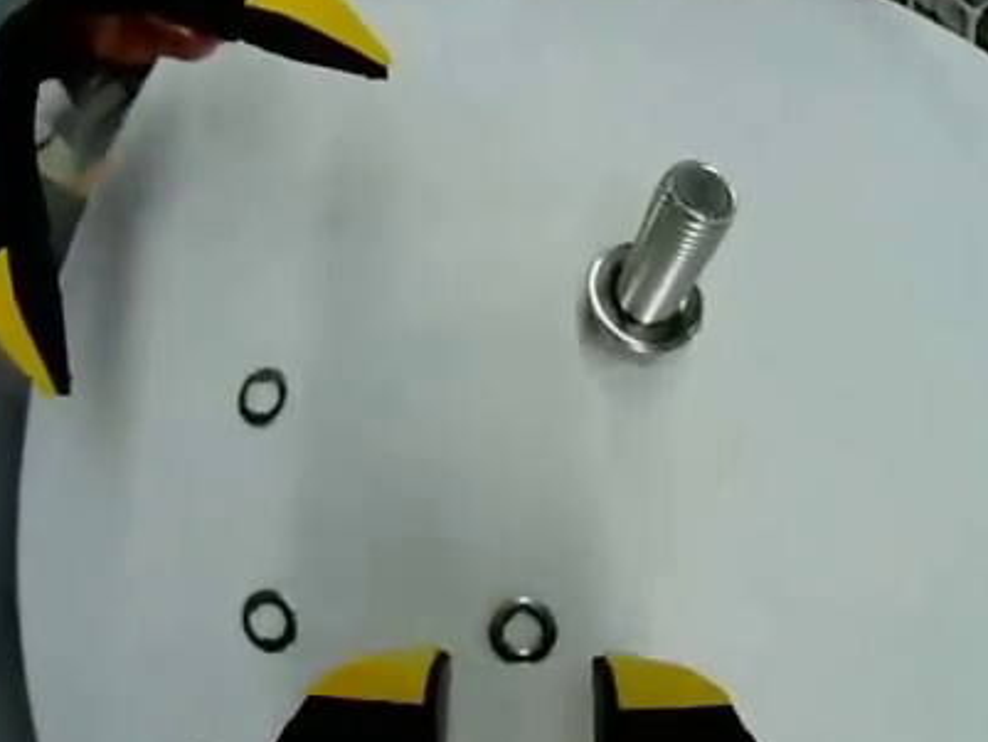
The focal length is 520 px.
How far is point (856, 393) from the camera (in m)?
0.157
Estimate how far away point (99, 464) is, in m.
0.150
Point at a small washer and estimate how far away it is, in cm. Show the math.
Location: (523, 632)
Edges: (489, 631), (558, 631)
Size in pixels = 558 - 489 = 69 px
Physical size ≈ 1.9 cm
Distance = focal length * physical size / size in pixels = 520 * 1.9 / 69 = 14.3 cm
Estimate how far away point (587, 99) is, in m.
0.190
